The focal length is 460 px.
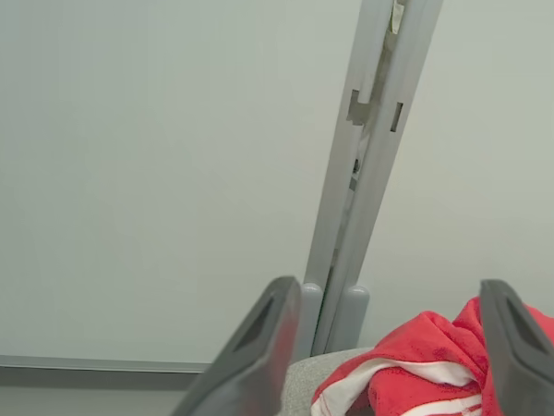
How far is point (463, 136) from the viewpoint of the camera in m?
0.553

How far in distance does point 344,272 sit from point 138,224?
271 mm

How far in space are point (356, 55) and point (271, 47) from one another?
3.62 inches

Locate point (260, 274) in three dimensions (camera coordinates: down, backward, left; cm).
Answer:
(9.0, -63.1, 2.1)

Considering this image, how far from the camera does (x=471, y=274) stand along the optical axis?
633 mm

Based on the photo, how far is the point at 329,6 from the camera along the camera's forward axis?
0.509 m

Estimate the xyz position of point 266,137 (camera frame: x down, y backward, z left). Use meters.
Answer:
(-0.081, -0.563, 0.009)

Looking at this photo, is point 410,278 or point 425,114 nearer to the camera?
point 425,114

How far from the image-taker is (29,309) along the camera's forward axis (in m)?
0.646

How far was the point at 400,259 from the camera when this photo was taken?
626mm

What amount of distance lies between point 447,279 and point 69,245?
50.5 centimetres

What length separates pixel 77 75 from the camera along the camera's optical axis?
0.538 metres

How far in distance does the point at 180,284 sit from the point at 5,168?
0.227m

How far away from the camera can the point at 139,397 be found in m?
0.738

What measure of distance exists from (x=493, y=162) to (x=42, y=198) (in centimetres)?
54.9

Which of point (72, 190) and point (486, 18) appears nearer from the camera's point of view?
point (486, 18)

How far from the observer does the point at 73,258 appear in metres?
0.619

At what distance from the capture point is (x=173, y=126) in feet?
1.832

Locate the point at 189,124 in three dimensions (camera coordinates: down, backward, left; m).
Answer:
(-0.090, -0.557, 0.092)

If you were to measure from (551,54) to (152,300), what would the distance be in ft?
1.942

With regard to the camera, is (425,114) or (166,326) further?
(166,326)
